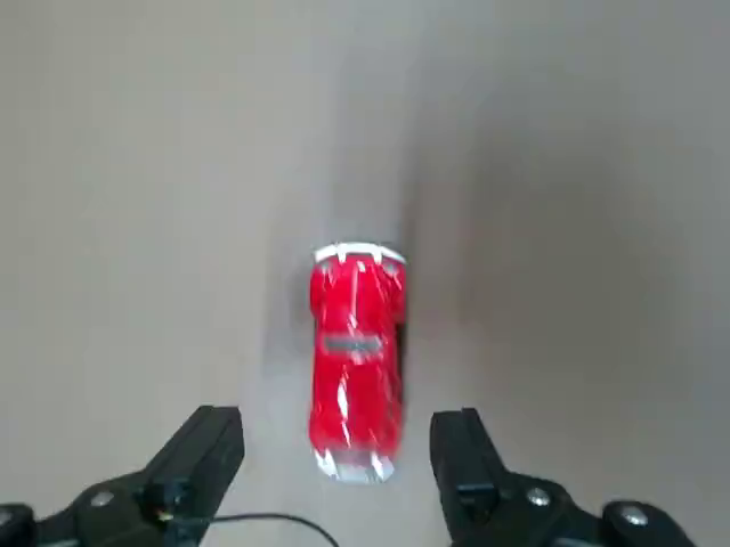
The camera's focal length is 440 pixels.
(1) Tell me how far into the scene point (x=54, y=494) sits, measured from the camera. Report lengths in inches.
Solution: ~9.8 in
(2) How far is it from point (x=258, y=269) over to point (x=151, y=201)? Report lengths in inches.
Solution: ~2.6 in
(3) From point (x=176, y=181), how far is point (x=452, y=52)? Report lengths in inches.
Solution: ~5.8 in
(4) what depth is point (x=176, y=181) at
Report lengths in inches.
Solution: ~8.7 in
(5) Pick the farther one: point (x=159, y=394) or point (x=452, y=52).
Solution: point (x=159, y=394)
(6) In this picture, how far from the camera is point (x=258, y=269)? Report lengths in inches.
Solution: ~8.7 in
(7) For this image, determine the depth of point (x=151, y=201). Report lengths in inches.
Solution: ~8.8 in
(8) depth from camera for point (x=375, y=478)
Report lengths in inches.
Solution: ~8.6 in
